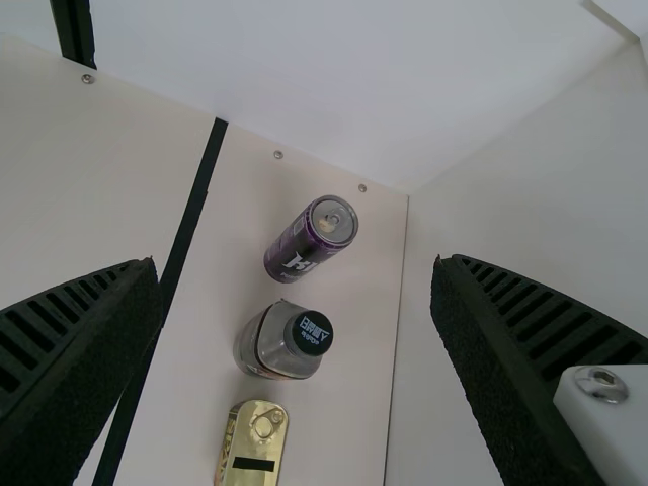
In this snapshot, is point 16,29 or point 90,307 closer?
point 90,307

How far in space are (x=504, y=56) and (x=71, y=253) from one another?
49.8 centimetres

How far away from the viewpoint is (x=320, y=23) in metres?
0.40

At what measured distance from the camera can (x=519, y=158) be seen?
17.49 inches

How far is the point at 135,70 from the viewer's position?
1.625ft

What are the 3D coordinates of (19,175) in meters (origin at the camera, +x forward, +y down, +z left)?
(0.427, -0.072, 0.331)

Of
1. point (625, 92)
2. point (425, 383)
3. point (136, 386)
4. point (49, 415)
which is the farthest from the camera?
point (425, 383)

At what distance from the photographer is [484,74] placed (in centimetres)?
42.4

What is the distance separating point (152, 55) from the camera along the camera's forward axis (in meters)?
0.47

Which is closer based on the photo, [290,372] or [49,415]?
[49,415]

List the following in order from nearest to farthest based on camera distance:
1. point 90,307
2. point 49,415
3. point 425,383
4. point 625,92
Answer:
point 49,415 → point 90,307 → point 625,92 → point 425,383

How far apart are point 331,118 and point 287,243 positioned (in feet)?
0.63

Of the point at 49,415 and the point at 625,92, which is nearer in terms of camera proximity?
the point at 49,415

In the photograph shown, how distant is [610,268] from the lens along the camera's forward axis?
313mm

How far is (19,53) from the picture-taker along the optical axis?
0.47m

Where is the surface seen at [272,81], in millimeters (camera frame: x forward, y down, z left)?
(482, -195, 63)

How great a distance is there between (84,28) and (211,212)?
0.25 m

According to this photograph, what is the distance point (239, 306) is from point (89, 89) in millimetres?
329

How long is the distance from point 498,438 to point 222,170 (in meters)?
0.50

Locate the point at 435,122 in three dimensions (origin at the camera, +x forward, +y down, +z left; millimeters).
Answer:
(500, -152, -140)

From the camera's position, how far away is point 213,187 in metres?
0.52

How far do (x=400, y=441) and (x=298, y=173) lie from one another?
38.1 centimetres

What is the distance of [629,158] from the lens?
325 millimetres
